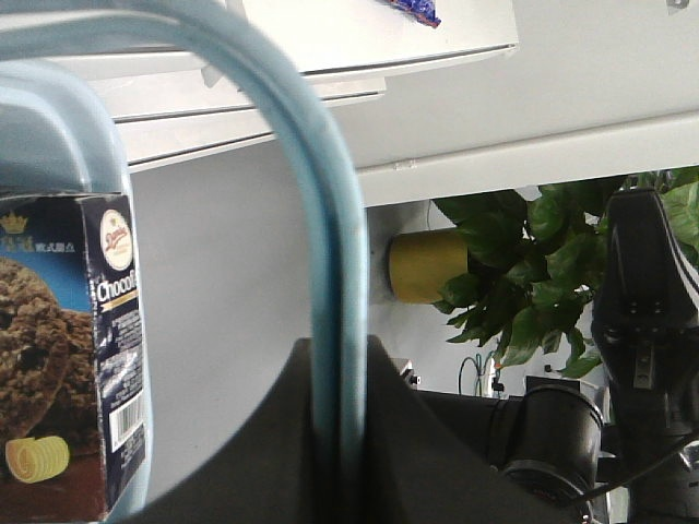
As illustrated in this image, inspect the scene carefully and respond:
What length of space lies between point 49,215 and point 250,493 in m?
0.183

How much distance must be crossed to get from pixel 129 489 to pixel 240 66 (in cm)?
21.8

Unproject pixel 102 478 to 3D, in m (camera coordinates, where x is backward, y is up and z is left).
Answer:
(-0.223, -0.098, 0.097)

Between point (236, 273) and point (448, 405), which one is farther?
point (236, 273)

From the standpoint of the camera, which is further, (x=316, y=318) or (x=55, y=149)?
(x=55, y=149)

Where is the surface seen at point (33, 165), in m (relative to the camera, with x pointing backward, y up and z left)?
(-0.244, 0.034, 0.138)

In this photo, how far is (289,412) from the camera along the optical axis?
89 millimetres

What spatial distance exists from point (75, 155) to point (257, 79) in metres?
0.197

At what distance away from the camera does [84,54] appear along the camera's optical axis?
0.739 ft

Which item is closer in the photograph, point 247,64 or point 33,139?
point 247,64

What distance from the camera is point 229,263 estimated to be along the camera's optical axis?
1137 mm

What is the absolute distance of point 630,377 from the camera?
313 mm

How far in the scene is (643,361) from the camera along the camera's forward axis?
0.309 metres

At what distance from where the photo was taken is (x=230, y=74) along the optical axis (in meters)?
0.086

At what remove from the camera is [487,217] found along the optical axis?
1358mm

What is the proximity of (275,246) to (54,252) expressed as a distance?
122.4 centimetres

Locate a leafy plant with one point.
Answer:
(524, 262)

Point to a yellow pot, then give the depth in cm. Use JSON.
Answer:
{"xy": [429, 264], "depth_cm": 151.7}

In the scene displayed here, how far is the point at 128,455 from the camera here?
0.239m
